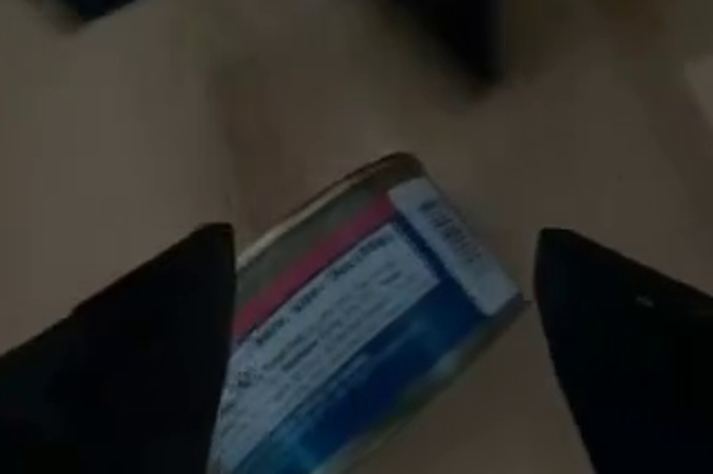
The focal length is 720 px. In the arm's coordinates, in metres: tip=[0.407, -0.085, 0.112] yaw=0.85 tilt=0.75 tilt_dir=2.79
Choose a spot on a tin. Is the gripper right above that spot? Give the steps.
Tin: at (379, 294)
Going straight down, the gripper lands at: (446, 293)
Error right in the picture ≈ -0.012 m
Error up in the picture ≈ 0.000 m
Picture right, in the arm's axes = (cos(yaw), sin(yaw)) = (cos(0.85), sin(0.85)) = (0.660, 0.751)
Picture up, in the arm's axes = (-sin(yaw), cos(yaw)) = (-0.751, 0.660)
Move = error right × picture right + error up × picture up = -0.012 × (0.660, 0.751) + 0.000 × (-0.751, 0.660) = (-0.008, -0.009) m
Goal = tip + move = (0.407, -0.085) + (-0.008, -0.009) = (0.399, -0.094) m
Distance to move = √((-0.008)² + (-0.009)²) = 0.012 m
Lined up (within 0.02 m)? 0.012 < 0.02, so yes
